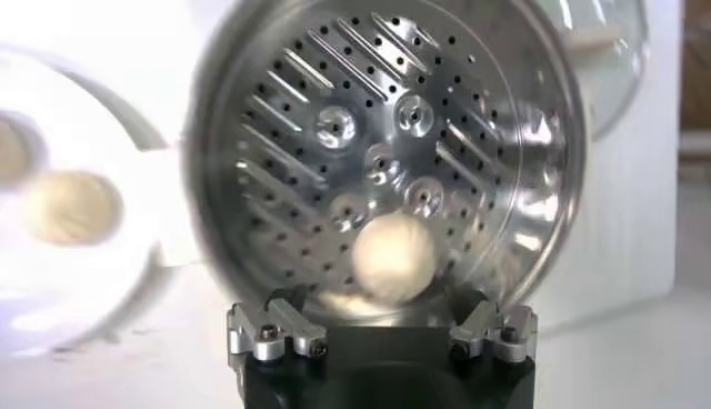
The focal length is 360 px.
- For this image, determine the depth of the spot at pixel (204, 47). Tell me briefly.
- The estimated depth of the spot at pixel (204, 47) from the camera is 42.6 cm.
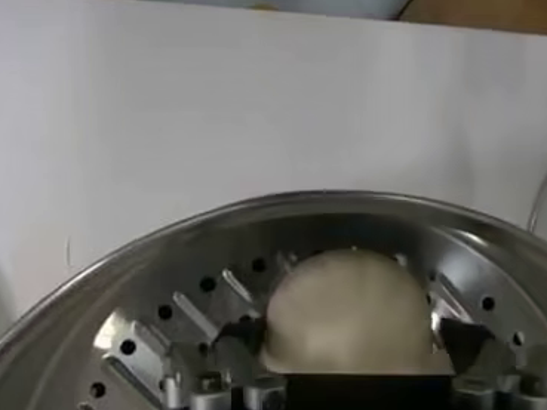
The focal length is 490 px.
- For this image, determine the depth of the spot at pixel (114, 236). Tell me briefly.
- The estimated depth of the spot at pixel (114, 236) from the camera is 37.2 cm.
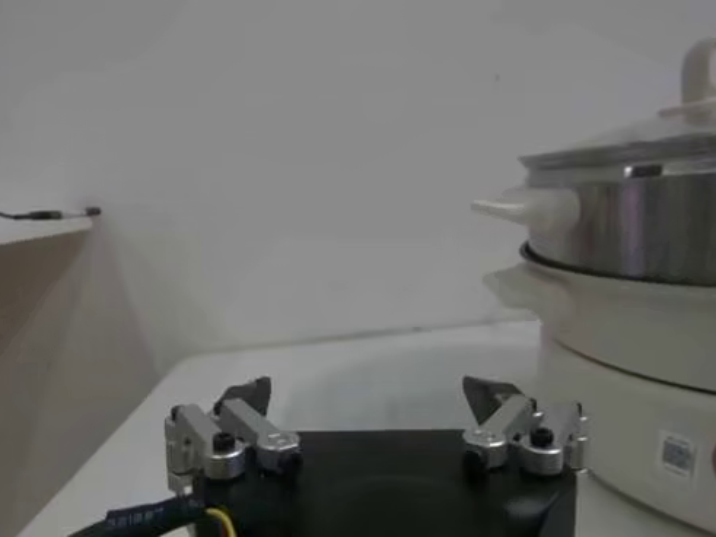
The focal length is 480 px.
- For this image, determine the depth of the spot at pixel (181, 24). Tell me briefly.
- The estimated depth of the spot at pixel (181, 24) from the camera is 59.9 cm.
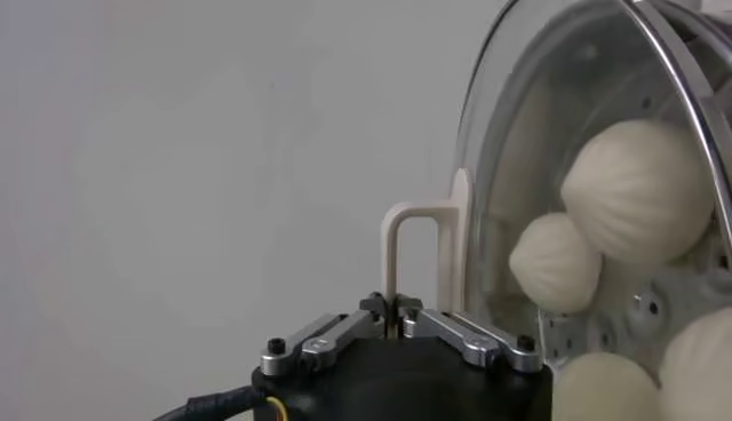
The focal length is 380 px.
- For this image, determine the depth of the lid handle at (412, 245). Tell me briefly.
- The estimated depth of the lid handle at (412, 245) from the camera is 53.4 cm.
